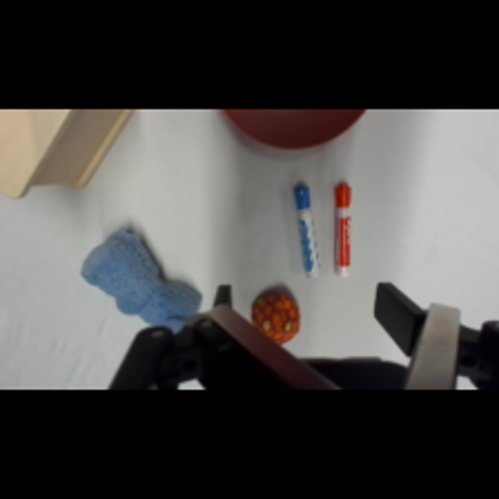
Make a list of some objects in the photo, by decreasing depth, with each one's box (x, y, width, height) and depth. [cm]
1. blue marker: [294, 183, 25, 95]; 35.1 cm
2. orange patterned ball: [252, 292, 49, 53]; 34.5 cm
3. red marker: [336, 183, 16, 93]; 33.5 cm
4. red bowl: [225, 109, 140, 40]; 31.2 cm
5. blue cloth: [82, 229, 121, 103]; 30.5 cm
6. beige plastic container: [0, 109, 134, 89]; 22.8 cm

